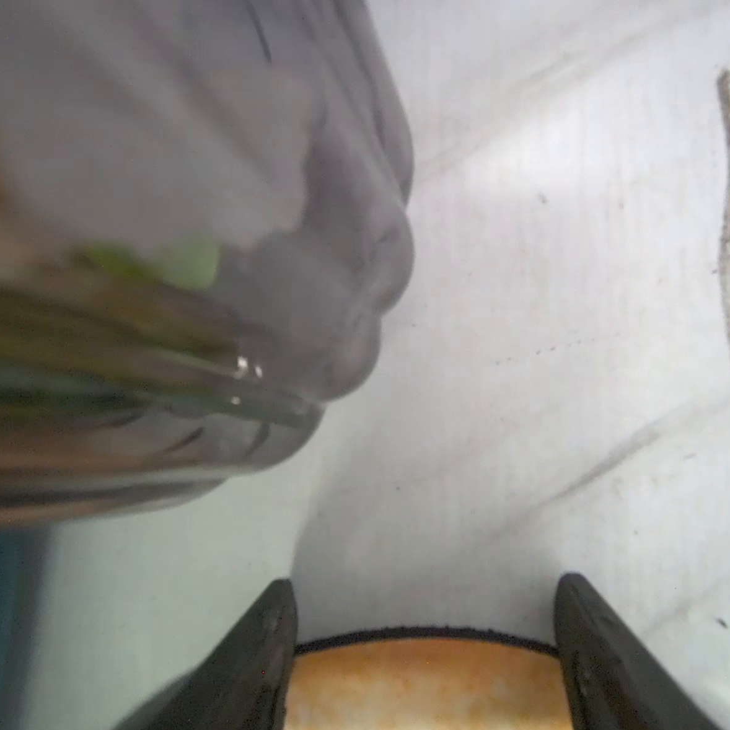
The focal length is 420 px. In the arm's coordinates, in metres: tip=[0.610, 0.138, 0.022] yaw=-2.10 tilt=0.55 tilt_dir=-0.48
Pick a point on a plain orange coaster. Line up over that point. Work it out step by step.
Plain orange coaster: at (427, 696)
Where the gripper would land: (426, 599)
Offset right in the image: about 0.001 m
Offset up in the image: about -0.020 m
Image right, in the arm's axes = (cos(yaw), sin(yaw)) = (cos(-2.10), sin(-2.10)) = (-0.505, -0.863)
Image up, in the arm's axes = (-sin(yaw), cos(yaw)) = (0.863, -0.505)
Move = offset right * image right + offset up * image up = 0.001 * (-0.505, -0.863) + (-0.020) * (0.863, -0.505) = (-0.018, 0.009) m
Target = tip + move = (0.610, 0.138) + (-0.018, 0.009) = (0.592, 0.147) m
Distance to move = sqrt((-0.018)^2 + 0.009^2) = 0.02012 m
Lined up already (within 0.02 m)? 0.02012 >= 0.02, so no
